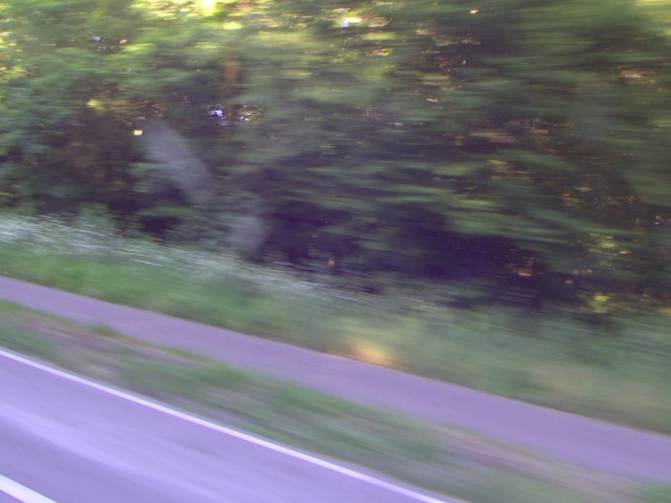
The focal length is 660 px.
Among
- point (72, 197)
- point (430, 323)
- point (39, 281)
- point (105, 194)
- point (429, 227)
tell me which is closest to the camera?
point (430, 323)

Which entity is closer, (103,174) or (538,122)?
(538,122)

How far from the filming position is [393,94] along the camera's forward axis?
31.7 feet

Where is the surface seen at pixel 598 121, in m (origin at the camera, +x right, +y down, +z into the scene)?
(3.10, -1.48, 7.81)

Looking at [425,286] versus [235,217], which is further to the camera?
[235,217]

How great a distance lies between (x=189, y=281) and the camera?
11.8m

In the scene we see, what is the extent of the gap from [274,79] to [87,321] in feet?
14.8

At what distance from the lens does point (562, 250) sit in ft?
32.7

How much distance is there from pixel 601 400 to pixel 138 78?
11.0 metres

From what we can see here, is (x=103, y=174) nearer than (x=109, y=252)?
No

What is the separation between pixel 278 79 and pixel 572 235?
4944mm

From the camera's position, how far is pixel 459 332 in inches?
379

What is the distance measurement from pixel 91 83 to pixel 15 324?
976 centimetres

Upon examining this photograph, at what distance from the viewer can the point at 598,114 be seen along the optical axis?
28.2 ft

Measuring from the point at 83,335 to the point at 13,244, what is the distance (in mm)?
6209

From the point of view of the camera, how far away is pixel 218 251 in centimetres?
1350

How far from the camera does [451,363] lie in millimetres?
8937

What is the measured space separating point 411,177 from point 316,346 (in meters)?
2.85

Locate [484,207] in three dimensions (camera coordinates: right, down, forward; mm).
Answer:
(2069, -594, 9228)

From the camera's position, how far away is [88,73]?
14.5m

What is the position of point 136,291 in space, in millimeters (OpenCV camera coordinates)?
(-3469, 669, 11425)

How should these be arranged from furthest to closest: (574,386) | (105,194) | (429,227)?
(105,194) > (429,227) > (574,386)

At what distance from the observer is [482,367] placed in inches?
332
